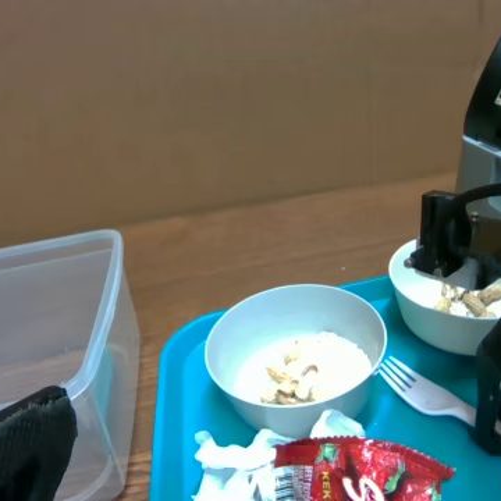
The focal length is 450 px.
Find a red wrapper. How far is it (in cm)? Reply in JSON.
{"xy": [343, 468], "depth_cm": 19.2}
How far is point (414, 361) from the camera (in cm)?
33.2
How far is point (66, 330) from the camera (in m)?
0.38
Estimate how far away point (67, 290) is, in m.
0.36
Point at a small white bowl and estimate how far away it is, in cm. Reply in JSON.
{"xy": [294, 311], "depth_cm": 35.6}
